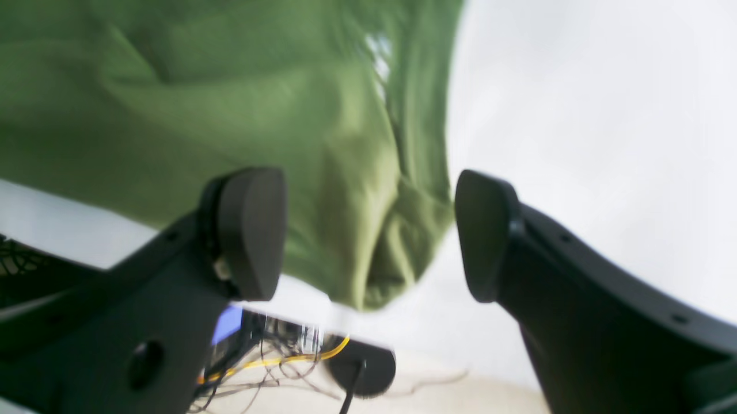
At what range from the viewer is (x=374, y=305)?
0.233 meters

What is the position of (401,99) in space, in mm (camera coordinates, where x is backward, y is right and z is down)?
(-201, 20, -69)

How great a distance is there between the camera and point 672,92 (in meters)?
0.187

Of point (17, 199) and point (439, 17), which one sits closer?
point (439, 17)

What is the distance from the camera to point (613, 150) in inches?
7.70

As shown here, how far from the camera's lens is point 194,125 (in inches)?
8.24

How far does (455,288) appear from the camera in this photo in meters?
0.227

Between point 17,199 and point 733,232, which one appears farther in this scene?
point 17,199

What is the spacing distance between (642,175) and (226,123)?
0.874ft

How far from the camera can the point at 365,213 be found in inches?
8.31

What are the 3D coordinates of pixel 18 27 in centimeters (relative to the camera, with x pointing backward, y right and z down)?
(-21.5, -24.7, -12.6)

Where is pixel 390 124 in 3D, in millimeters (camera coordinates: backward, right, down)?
(-203, 13, -53)

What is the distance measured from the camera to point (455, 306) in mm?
229

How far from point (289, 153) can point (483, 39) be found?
145 mm

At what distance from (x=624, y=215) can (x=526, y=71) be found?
111 mm

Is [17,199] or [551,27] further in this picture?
[17,199]

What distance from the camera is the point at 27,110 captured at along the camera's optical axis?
8.68 inches

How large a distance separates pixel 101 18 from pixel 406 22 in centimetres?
20.7

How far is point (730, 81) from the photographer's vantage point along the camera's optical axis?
0.181m

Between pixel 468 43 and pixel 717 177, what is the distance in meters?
0.172

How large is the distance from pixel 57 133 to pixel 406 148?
248 mm
